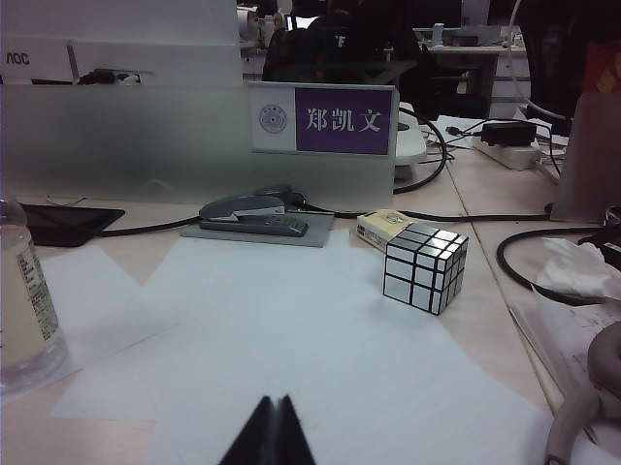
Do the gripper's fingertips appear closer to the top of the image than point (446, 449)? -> yes
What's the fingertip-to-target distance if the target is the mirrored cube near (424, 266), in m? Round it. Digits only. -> 0.31
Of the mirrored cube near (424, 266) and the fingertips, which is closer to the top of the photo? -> the mirrored cube near (424, 266)
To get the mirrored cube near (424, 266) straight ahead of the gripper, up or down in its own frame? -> down
